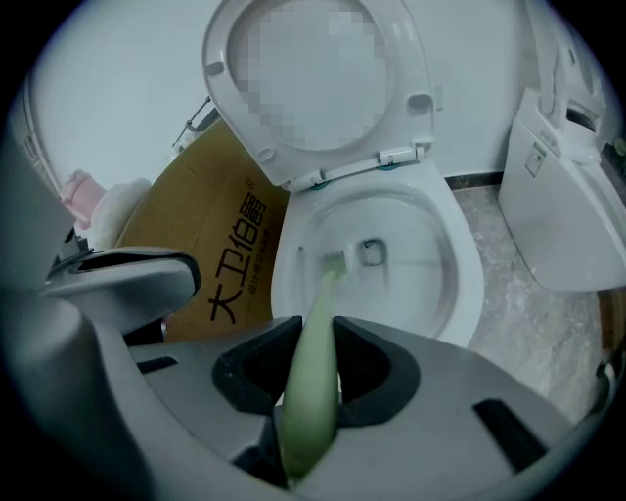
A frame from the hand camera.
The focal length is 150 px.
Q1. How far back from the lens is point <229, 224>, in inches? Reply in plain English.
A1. Looking through the camera, point <229, 224> is about 13.0 inches away.

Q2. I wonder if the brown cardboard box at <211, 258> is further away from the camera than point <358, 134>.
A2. yes

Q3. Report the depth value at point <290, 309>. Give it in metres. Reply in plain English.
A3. Relative to the camera, point <290, 309> sits at a depth of 0.249 metres.

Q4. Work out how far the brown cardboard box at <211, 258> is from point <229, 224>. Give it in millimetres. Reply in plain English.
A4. The estimated distance from point <229, 224> to the brown cardboard box at <211, 258> is 95 millimetres.

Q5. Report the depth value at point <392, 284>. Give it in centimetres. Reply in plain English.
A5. Measured from the camera, point <392, 284> is 34.6 centimetres away.

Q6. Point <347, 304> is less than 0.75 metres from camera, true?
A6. yes

